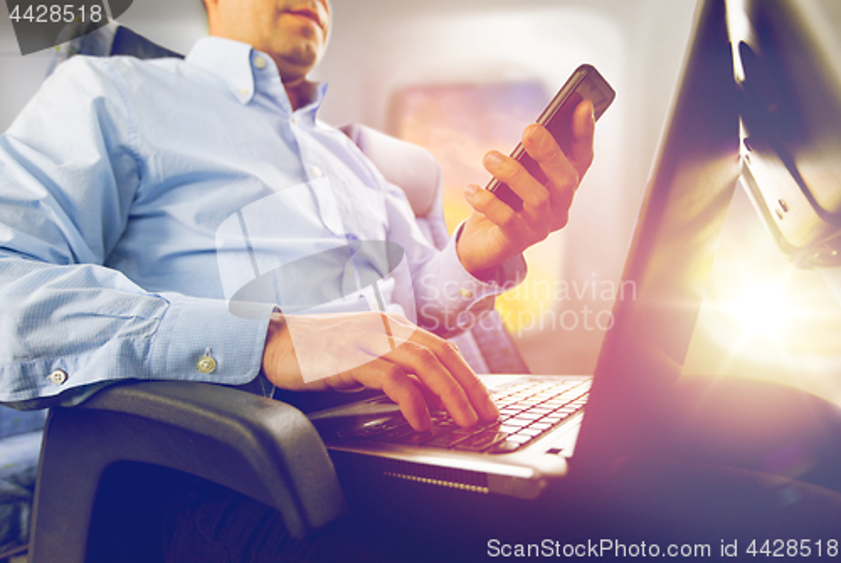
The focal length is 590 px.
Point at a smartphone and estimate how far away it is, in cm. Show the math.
Location: (559, 123)
Opposite edges: (500, 199), (597, 71)
Size in pixels = sqrt((597 - 500)**2 + (199 - 71)**2) = 161 px
Physical size ~ 13.1 cm
Distance = focal length * physical size / size in pixels = 590 * 13.1 / 161 = 48.0 cm
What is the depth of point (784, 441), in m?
0.394
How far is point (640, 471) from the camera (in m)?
0.352
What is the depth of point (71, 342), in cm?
40.9
